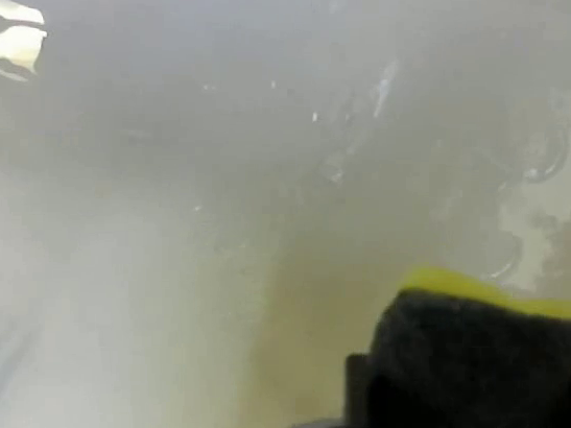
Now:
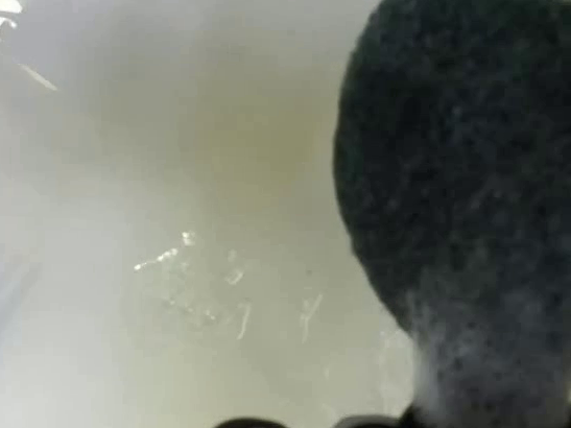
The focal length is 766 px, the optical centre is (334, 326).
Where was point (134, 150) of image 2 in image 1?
[132, 213]
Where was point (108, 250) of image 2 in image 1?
[106, 312]
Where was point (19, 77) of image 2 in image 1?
[16, 142]
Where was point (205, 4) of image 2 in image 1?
[204, 66]
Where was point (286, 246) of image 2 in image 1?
[288, 307]
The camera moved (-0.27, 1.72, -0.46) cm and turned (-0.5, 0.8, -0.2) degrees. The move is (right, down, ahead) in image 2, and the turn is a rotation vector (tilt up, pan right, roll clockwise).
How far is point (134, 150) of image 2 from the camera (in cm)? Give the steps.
Same point in image 1: (132, 213)
Lens distortion: small
Without the rotation = (132, 213) rotated by (0.5, -0.8, 0.2) degrees = (121, 205)
Parallax in y = 205 − 150 = 55 px
Pixels from centre = 205 − 326 = -121 px
Depth = (focal length × move down − pixels from centre × move ahead) / parallax = (766 × 1.72 − (-121) × (-0.46)) / 55 = (1317.52 − 55.66) / 55 = 1261.86 / 55 = 22.9 cm
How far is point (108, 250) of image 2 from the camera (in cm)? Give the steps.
Same point in image 1: (106, 312)
Lens distortion: small
Without the rotation = (106, 312) rotated by (0.5, -0.8, 0.2) degrees = (94, 304)
Parallax in y = 304 − 250 = 54 px
Pixels from centre = 304 − 326 = -22 px
Depth = (focal length × move down − pixels from centre × move ahead) / parallax = (766 × 1.72 − (-22) × (-0.46)) / 54 = (1317.52 − 10.12) / 54 = 1307.4 / 54 = 24.2 cm
